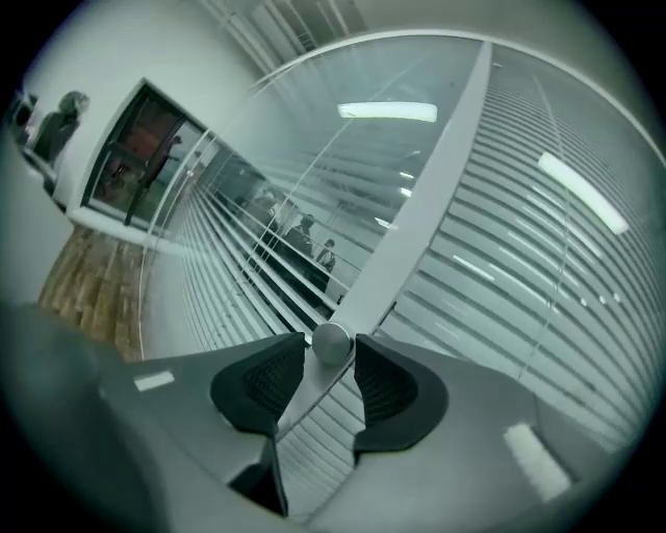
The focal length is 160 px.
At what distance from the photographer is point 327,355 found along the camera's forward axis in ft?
0.352

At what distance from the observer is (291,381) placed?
0.085 m

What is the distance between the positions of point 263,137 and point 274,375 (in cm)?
49.9

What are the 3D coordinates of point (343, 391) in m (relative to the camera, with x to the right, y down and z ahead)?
(0.009, 0.113, 0.116)

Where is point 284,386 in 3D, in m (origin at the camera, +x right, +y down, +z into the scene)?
(-0.029, 0.073, 0.076)

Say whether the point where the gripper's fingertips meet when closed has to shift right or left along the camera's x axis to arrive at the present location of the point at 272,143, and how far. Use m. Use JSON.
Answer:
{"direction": "left", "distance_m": 0.138}

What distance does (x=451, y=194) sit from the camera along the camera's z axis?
0.105 metres

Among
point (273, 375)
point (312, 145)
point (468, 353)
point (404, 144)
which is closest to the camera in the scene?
point (273, 375)

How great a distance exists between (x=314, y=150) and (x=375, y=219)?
176 mm

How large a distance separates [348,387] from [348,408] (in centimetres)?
2.3

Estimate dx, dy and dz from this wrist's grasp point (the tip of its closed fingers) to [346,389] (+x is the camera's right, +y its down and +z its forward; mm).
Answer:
(18, 58, 9)

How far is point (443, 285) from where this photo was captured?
109 millimetres

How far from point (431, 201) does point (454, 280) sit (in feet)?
0.217

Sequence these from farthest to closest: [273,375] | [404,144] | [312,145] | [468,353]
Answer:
[312,145], [404,144], [468,353], [273,375]

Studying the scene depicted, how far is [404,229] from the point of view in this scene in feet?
0.379

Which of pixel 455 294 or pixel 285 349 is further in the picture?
pixel 455 294

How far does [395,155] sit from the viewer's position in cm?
15.8

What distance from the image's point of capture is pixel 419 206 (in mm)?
114

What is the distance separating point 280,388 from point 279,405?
1.3 centimetres

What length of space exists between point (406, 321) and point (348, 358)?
5.4 cm

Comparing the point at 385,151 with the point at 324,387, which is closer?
the point at 324,387

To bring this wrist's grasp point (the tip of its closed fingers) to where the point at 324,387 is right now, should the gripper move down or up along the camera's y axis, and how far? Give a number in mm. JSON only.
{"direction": "down", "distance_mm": 51}

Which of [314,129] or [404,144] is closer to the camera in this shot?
[404,144]

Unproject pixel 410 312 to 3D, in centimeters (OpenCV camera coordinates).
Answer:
(6.1, 3.9, 11.4)

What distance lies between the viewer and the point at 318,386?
0.369ft

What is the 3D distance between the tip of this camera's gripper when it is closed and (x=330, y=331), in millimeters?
6

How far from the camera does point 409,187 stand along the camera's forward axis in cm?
14.2
